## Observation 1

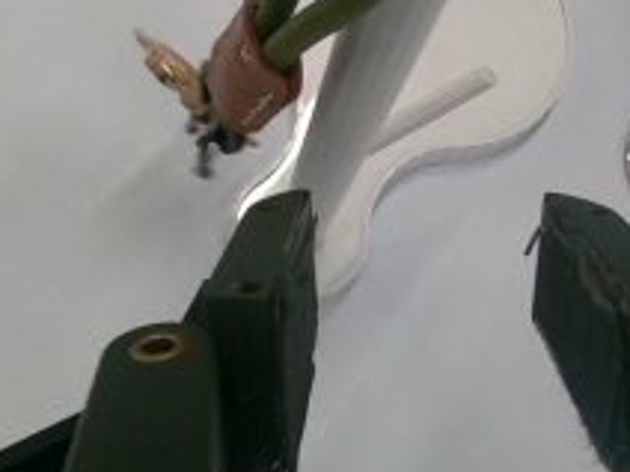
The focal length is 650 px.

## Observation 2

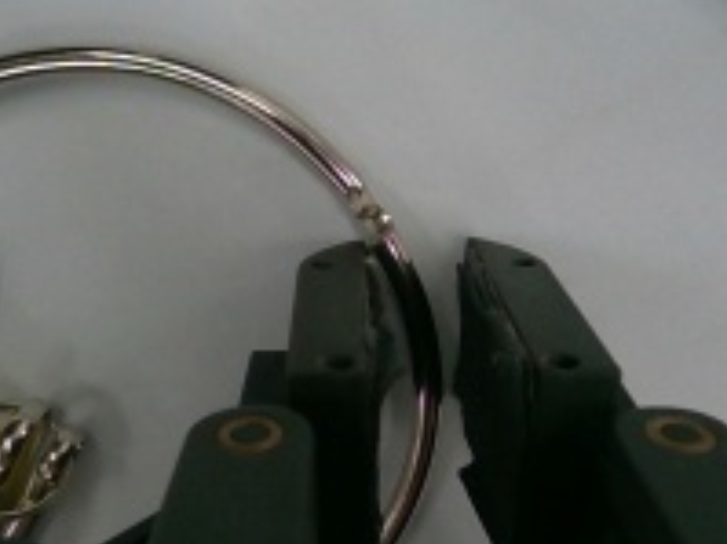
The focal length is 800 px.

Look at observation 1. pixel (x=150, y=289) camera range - 10.5 in
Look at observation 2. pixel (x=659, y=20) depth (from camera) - 4.1 in
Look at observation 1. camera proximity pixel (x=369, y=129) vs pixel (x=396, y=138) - pixel (x=369, y=129)
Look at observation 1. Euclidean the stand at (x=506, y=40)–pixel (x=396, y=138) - 3.5 in
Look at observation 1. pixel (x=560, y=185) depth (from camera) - 12.6 in
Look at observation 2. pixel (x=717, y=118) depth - 4.2 in
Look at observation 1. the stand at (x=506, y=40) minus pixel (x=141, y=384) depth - 10.4 in
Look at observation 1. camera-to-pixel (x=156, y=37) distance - 12.1 in
